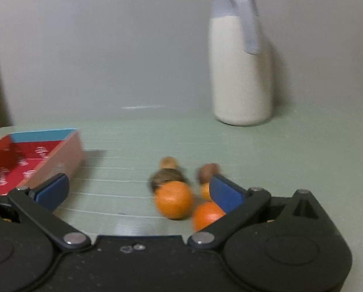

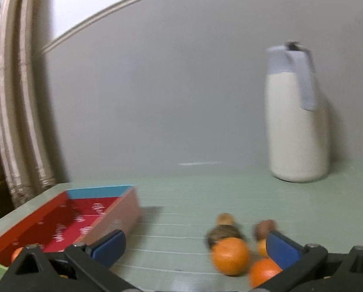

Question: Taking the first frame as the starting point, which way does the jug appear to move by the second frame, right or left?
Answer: Right

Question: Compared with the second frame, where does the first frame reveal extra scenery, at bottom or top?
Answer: Bottom

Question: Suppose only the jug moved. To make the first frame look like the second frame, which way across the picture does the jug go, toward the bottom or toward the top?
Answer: Toward the bottom

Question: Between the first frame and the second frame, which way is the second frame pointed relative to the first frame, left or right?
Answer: Left

